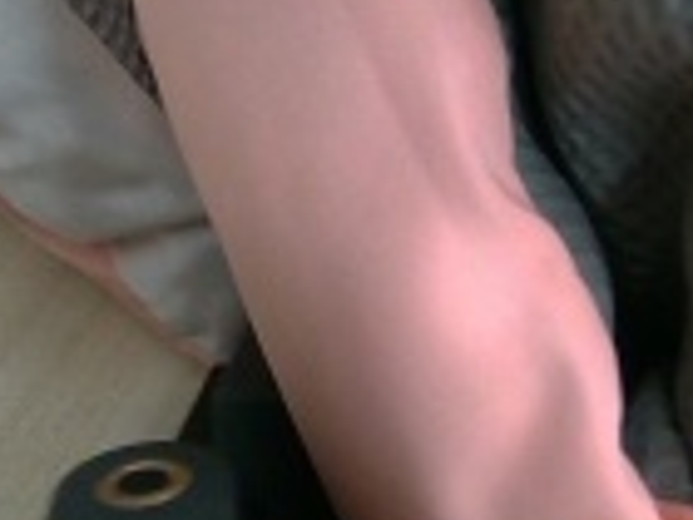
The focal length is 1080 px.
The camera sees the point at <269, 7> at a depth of 61 mm.
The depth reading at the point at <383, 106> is 61 mm.
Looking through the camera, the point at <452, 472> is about 64 mm away.
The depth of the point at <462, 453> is 64 mm.
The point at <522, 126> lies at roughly 66 mm from the camera.
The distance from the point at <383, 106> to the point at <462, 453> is 21 mm.
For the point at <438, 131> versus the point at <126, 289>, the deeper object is the point at <126, 289>.
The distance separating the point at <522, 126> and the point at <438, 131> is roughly 8 mm.
